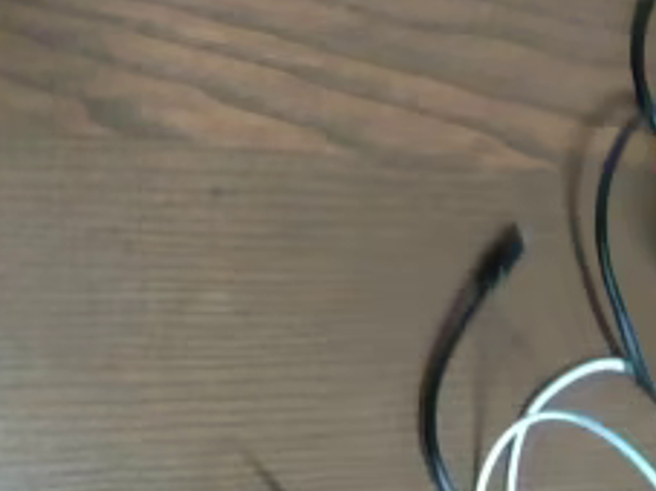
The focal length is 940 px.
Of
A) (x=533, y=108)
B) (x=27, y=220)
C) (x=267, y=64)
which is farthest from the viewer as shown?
(x=533, y=108)

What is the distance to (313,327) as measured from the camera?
34.7 centimetres

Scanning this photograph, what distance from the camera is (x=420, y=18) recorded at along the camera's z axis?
15.06 inches

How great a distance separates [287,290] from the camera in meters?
0.34

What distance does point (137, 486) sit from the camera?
304 millimetres

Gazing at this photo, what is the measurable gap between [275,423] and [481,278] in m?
0.11

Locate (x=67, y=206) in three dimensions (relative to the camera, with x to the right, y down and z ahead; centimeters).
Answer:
(-8.4, -1.3, 29.5)

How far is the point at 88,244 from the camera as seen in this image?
29.8cm

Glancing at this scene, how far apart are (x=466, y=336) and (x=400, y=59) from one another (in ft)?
0.37

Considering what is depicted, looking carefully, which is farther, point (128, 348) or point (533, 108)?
point (533, 108)

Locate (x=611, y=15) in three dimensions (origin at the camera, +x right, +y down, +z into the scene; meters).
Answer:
(0.120, -0.100, 0.443)

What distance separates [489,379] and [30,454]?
0.625ft

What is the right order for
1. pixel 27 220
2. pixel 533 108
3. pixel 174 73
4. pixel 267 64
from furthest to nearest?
pixel 533 108 > pixel 267 64 > pixel 174 73 > pixel 27 220

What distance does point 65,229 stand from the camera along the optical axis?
0.29 m

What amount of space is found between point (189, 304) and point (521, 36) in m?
0.19

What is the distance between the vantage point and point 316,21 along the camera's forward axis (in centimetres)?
35.5

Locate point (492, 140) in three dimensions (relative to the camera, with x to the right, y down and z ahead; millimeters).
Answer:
(63, -42, 400)

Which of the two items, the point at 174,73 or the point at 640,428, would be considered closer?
the point at 174,73

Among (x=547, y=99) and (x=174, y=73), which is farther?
(x=547, y=99)

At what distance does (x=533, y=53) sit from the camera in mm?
416

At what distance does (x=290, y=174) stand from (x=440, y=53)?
87 millimetres

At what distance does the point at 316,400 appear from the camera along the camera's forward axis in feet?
1.13

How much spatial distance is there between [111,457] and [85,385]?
0.03 metres
